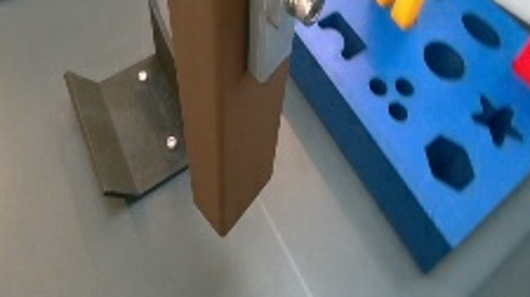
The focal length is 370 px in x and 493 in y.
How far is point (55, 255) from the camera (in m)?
0.326
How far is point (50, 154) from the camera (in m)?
0.374
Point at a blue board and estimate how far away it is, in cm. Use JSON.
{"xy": [434, 116], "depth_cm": 34.7}
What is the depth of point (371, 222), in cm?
35.0
